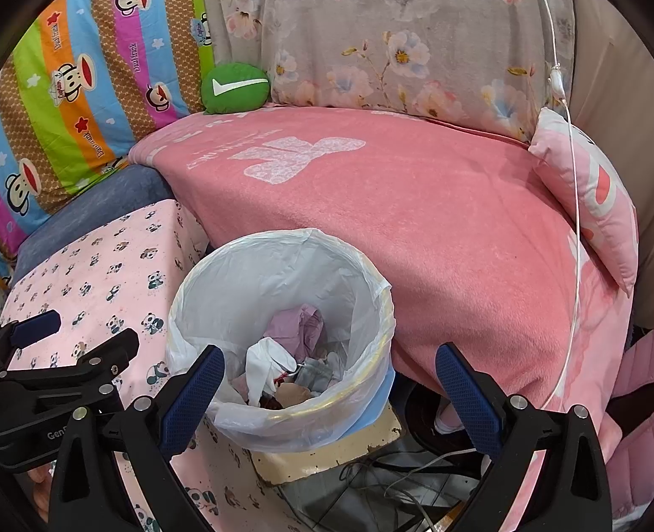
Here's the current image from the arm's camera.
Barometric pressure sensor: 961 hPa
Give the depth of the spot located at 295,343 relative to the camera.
37.4 centimetres
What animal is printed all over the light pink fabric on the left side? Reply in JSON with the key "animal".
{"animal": "panda"}
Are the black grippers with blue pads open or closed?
They are open.
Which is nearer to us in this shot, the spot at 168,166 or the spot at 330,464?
the spot at 330,464
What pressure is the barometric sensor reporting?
The barometric sensor is reporting 961 hPa.
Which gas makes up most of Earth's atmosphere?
Nitrogen makes up most of Earth's atmosphere.
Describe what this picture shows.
Two black grippers with blue pads are on either side of a white-lined bin holding some crumpled cloth items, in front of a couch or bed covered with a pink blanket and colorful cushions.
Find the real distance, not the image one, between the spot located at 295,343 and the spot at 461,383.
31.4 centimetres
